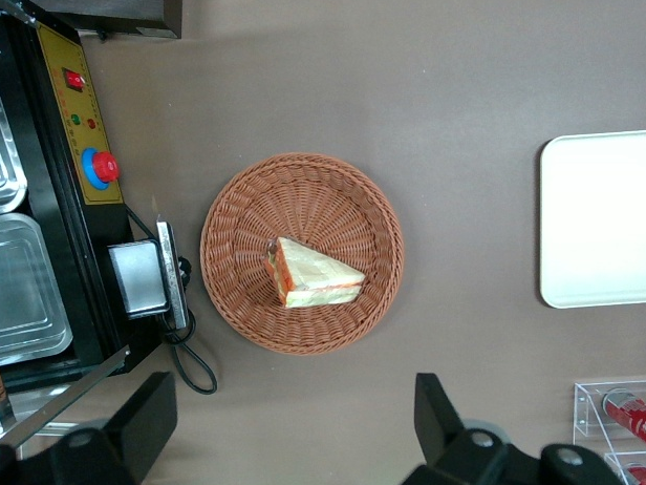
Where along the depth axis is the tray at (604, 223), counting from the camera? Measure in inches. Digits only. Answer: 24.3
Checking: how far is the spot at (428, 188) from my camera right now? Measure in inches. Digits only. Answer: 24.4
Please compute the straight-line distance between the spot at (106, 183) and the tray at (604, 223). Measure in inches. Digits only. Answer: 29.3
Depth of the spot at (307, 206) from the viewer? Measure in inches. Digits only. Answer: 24.1
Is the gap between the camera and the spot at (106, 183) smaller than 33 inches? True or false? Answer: true
